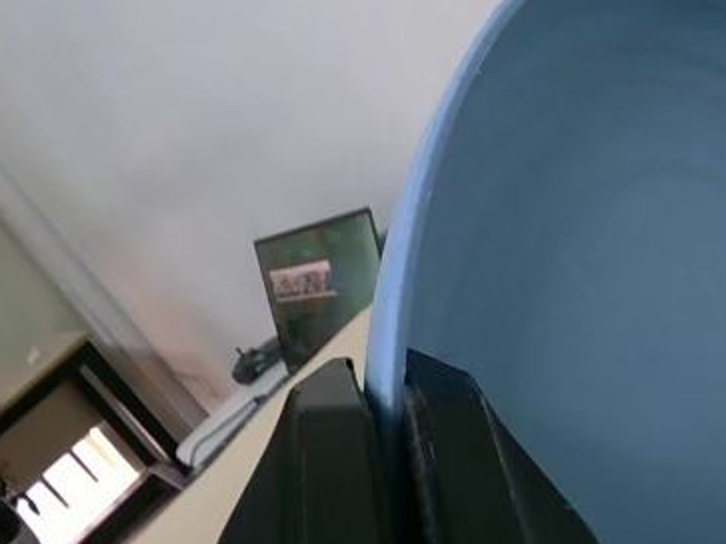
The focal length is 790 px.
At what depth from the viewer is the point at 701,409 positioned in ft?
0.515

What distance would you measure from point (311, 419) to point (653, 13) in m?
0.108

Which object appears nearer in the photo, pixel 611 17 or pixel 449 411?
pixel 449 411

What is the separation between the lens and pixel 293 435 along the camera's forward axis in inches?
2.97

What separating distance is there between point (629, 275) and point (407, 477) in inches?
3.44

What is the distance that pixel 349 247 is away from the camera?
998mm

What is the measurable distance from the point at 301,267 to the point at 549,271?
37.99 inches

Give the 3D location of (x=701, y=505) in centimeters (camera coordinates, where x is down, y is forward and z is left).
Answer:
(4.4, 15.1, -6.3)

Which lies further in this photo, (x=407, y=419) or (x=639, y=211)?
(x=639, y=211)

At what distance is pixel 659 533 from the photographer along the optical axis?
0.143m

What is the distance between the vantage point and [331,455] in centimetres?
7.2

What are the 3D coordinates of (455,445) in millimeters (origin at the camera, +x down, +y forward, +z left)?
(16, 74, -8)

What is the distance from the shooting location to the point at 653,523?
0.142 metres

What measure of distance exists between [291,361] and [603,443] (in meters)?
1.051

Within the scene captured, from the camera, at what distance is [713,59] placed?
160mm

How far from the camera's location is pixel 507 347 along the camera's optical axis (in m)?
0.128

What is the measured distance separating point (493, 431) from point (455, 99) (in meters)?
0.042

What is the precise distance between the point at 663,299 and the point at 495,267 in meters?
0.045

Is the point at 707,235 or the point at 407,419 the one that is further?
the point at 707,235

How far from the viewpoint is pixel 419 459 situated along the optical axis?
7.3cm

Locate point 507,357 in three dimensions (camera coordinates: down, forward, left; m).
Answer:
(0.014, 0.128, -0.023)
